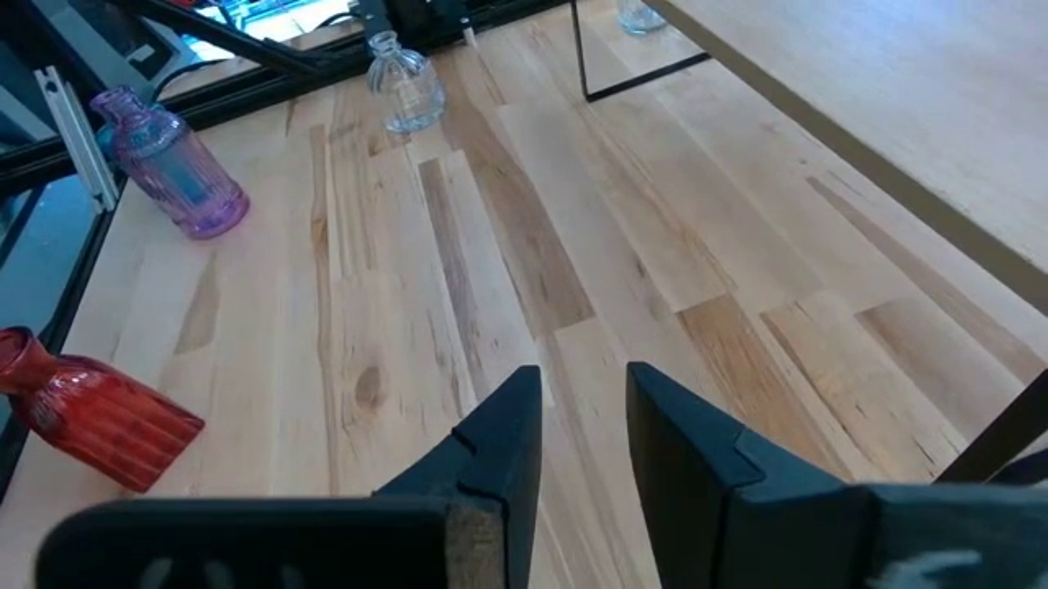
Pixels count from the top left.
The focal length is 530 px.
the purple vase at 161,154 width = 61 millimetres.
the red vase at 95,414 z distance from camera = 295 millimetres.
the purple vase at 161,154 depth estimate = 428 millimetres.
